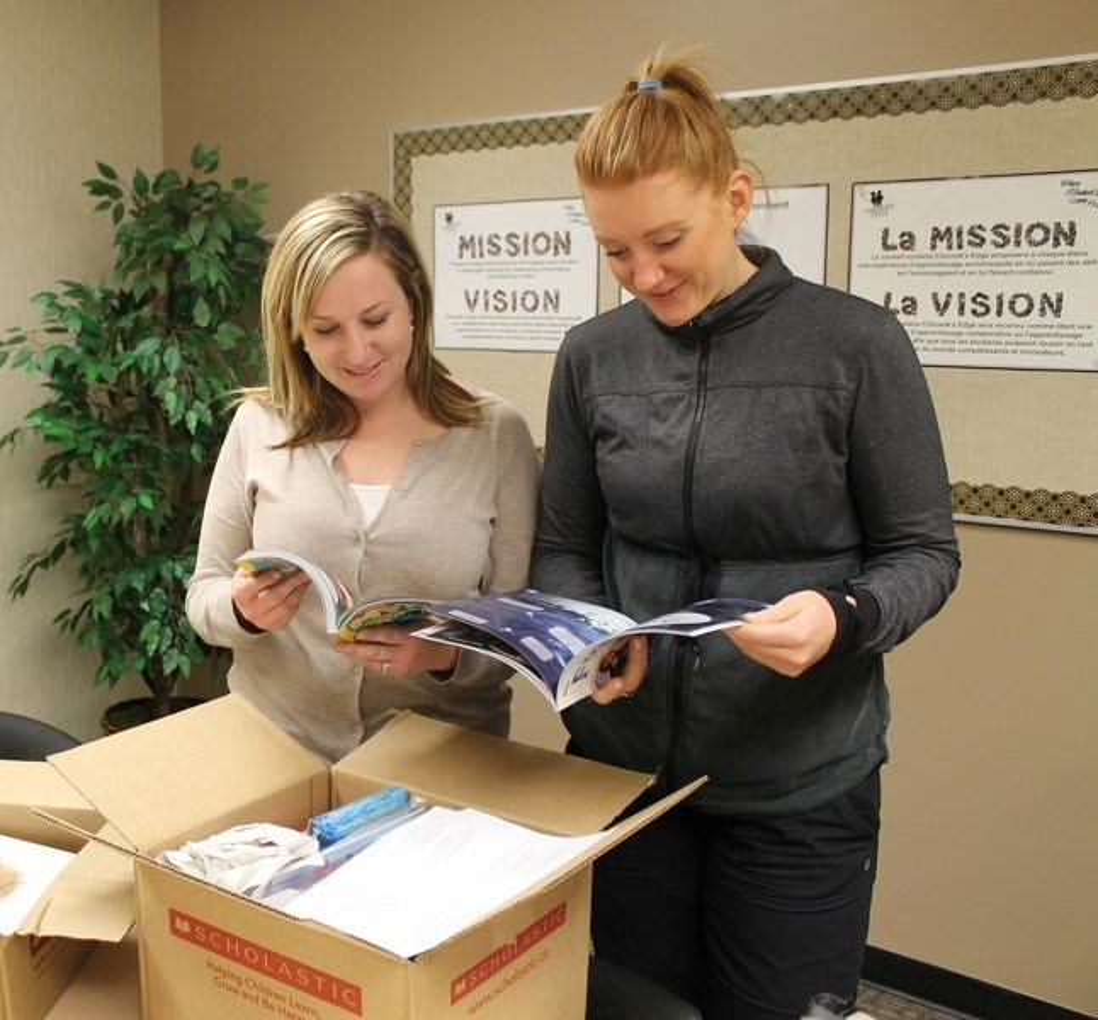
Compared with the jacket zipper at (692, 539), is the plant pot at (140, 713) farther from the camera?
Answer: yes
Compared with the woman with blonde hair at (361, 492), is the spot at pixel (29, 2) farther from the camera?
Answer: yes
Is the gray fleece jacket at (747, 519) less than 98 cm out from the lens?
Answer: no
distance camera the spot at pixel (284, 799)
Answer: 175.5 cm
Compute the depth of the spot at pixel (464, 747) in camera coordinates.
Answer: 182.9 cm
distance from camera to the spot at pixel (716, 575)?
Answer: 182.8 cm
